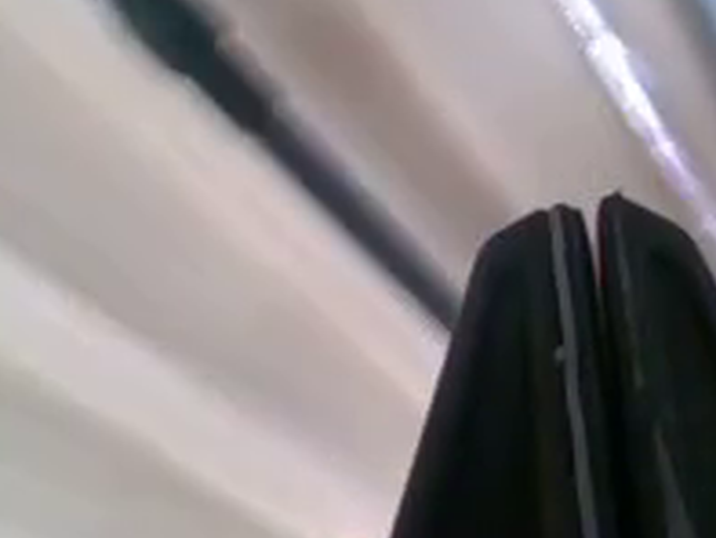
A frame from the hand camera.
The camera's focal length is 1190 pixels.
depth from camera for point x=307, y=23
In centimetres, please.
80.9 centimetres.
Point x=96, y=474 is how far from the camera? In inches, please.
41.5 inches.
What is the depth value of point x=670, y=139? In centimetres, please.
90.7 centimetres.
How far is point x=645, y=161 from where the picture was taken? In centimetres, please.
92.1 centimetres.
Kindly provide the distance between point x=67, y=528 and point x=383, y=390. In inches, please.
12.0 inches.
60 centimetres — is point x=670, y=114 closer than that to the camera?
No.
